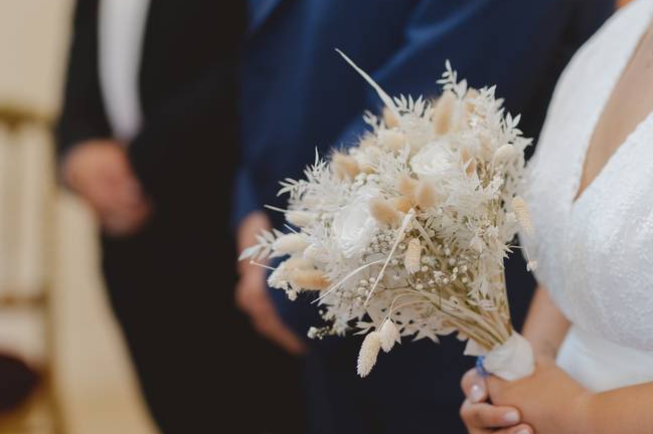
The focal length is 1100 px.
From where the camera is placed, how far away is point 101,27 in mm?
2589

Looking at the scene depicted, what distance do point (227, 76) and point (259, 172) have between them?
1.30ft

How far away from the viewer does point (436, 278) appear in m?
1.12

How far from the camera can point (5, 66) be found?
3.87 metres

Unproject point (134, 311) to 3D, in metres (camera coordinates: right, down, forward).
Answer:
(-0.46, 0.23, 2.64)

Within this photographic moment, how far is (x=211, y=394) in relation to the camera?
8.84 ft

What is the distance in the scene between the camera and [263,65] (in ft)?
6.89

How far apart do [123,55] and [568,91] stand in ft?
4.44

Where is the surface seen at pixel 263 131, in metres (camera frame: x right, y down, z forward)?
(-0.12, -0.17, 2.12)

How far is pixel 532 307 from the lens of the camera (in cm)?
160

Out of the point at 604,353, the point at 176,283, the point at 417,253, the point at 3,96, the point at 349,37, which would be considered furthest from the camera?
the point at 3,96

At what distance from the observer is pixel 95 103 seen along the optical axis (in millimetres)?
2711

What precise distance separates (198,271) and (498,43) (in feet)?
3.71

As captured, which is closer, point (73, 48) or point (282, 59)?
point (282, 59)

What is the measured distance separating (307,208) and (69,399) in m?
2.93

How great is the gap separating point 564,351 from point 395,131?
486 mm

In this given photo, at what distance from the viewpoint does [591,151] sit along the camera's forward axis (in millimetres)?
1375

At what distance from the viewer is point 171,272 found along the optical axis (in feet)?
8.67

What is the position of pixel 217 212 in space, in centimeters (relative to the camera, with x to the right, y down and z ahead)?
(-26, -1, 267)

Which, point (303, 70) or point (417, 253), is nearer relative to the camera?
point (417, 253)

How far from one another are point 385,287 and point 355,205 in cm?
9

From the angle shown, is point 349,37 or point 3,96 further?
point 3,96

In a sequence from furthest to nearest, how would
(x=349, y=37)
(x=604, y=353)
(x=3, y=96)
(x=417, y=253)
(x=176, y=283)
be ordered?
(x=3, y=96)
(x=176, y=283)
(x=349, y=37)
(x=604, y=353)
(x=417, y=253)
